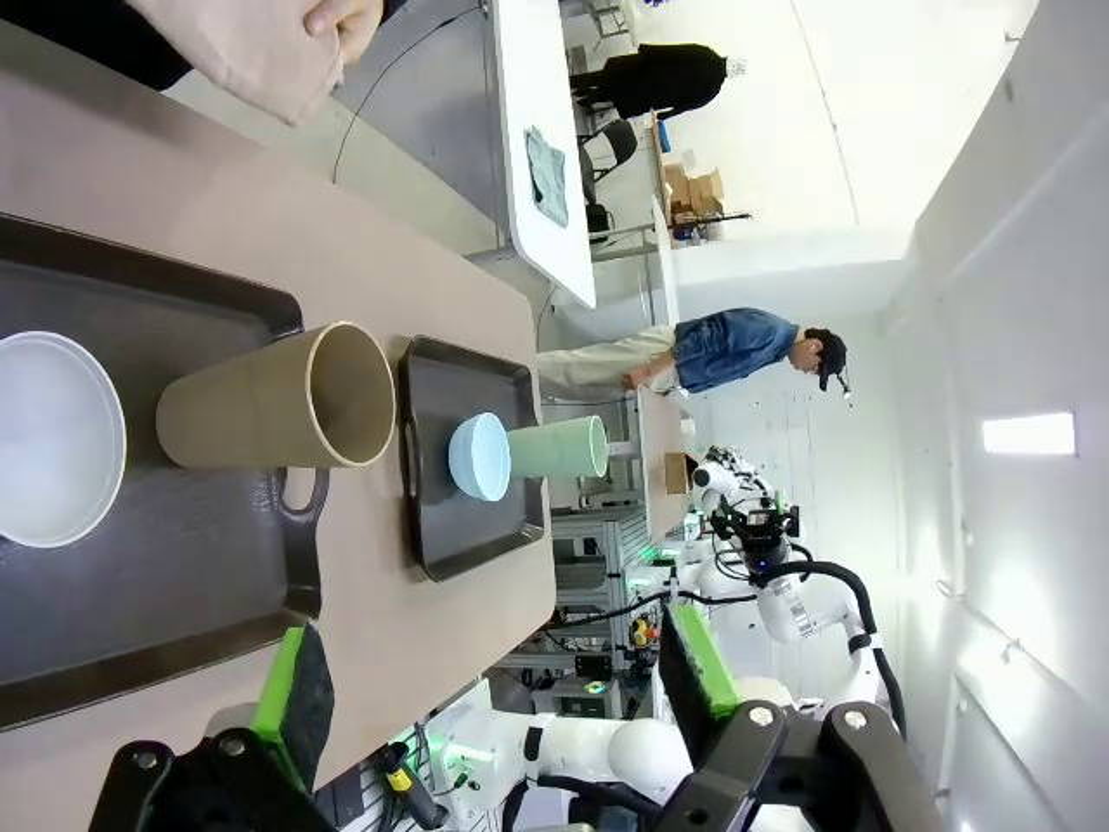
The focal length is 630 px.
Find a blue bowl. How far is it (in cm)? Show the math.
Position in the image: (479, 458)
Edges: (479, 415), (479, 498)
Size in pixels = 498 − 415 = 83 px
Actual size ≈ 10.3 cm
Depth = focal length × actual size ÷ size in pixels = 630 × 10.3 ÷ 83 = 78.2 cm
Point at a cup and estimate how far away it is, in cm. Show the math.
Position in the image: (564, 449)
Edges: (557, 423), (557, 475)
Size in pixels = 475 − 423 = 52 px
Actual size ≈ 7.3 cm
Depth = focal length × actual size ÷ size in pixels = 630 × 7.3 ÷ 52 = 88.4 cm
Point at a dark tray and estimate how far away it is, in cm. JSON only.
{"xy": [198, 567], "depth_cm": 41.0}
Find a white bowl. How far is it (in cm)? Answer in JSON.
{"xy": [63, 432], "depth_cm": 29.9}
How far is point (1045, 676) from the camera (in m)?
2.06
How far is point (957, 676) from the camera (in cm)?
321.4
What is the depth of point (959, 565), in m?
3.46
